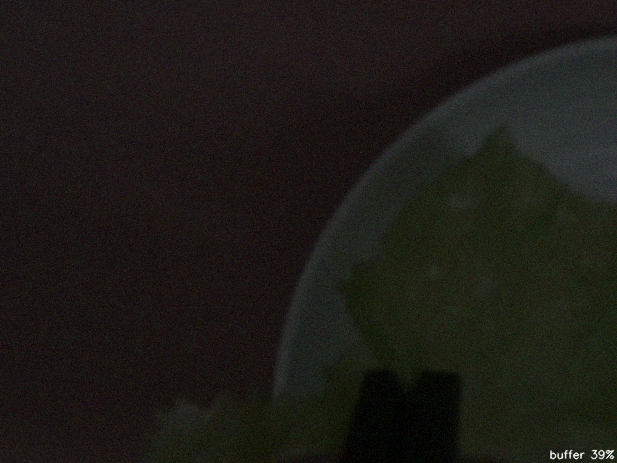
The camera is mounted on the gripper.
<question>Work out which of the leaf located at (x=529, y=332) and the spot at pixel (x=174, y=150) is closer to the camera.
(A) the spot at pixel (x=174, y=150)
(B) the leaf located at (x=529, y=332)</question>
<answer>(B)</answer>
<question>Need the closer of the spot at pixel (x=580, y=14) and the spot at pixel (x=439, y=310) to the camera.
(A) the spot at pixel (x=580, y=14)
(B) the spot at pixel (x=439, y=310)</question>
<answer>(B)</answer>
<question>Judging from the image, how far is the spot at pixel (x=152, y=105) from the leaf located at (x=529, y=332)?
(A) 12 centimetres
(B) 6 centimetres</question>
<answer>(A)</answer>
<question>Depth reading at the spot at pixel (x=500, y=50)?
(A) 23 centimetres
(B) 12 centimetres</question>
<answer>(A)</answer>
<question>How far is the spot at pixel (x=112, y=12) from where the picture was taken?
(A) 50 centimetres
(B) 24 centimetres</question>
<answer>(B)</answer>
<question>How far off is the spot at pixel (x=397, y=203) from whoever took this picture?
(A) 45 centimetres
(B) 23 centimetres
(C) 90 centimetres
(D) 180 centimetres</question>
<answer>(B)</answer>
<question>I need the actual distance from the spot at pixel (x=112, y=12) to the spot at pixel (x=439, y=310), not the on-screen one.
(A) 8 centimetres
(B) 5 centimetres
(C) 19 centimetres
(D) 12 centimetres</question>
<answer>(D)</answer>
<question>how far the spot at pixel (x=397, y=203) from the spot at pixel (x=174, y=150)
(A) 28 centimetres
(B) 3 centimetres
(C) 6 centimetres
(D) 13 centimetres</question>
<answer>(C)</answer>
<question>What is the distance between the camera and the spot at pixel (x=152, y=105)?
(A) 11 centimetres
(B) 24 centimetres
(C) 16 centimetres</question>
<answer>(B)</answer>
